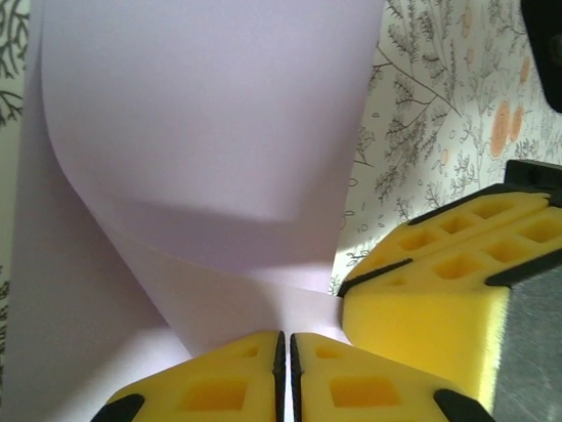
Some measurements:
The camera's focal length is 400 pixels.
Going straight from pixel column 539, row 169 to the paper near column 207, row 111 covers one hundred seventeen millimetres.
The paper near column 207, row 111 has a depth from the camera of ninety-five millimetres.
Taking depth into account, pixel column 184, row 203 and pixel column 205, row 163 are eleven millimetres apart.
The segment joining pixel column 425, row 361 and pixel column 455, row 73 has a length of one hundred fifty-five millimetres.
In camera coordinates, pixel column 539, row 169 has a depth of one hundred thirty-eight millimetres.
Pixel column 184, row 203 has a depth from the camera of ninety-six millimetres.
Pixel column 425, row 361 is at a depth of ninety-five millimetres.
